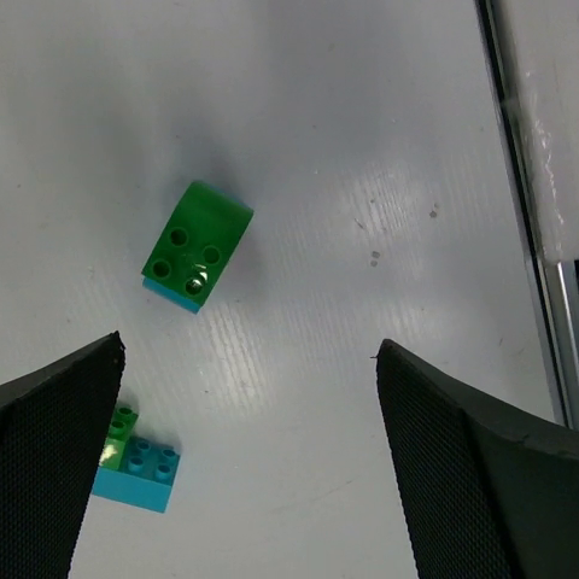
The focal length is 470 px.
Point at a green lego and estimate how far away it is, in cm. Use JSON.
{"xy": [197, 241], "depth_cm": 20.8}
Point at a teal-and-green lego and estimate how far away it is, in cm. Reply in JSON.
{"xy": [136, 466], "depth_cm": 26.6}
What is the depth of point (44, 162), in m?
0.254
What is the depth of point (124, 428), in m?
0.266
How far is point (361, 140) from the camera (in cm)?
25.5
